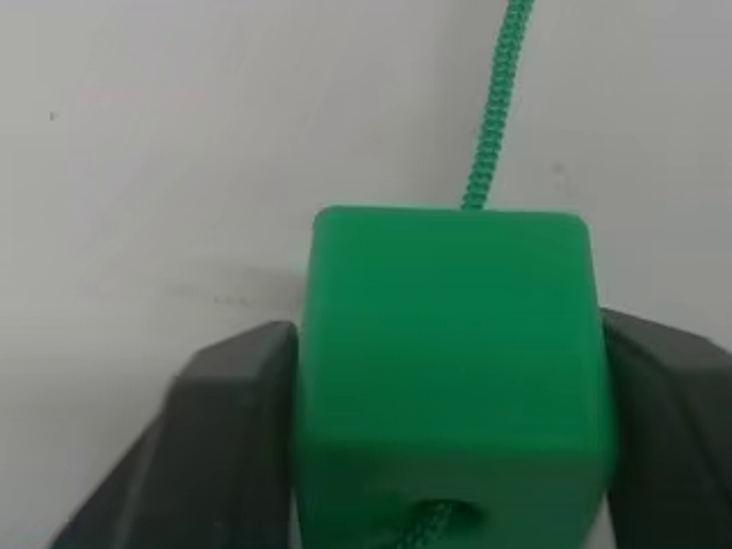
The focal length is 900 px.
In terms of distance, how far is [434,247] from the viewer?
0.295 ft

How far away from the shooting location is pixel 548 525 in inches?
3.41

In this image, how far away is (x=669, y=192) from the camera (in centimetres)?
11.5

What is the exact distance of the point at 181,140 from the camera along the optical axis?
12.2cm

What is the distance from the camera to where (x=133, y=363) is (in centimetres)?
11.4

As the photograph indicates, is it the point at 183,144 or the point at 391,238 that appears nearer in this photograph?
the point at 391,238

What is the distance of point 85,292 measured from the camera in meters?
0.117

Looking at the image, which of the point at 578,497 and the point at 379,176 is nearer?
the point at 578,497

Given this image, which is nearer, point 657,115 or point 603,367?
point 603,367

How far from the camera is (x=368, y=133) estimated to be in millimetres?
121

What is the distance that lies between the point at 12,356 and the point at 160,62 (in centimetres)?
4.5

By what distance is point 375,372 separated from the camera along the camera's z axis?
8.2 centimetres

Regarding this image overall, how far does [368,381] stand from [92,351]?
1.90 inches

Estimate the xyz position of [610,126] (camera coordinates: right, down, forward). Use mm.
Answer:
(32, -20, 118)

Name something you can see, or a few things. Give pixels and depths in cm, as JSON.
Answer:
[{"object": "dark green block", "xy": [450, 388], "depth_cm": 8.1}]

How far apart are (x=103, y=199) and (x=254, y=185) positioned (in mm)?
20

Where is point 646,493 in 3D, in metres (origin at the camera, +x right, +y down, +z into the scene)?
(0.024, 0.019, 0.077)
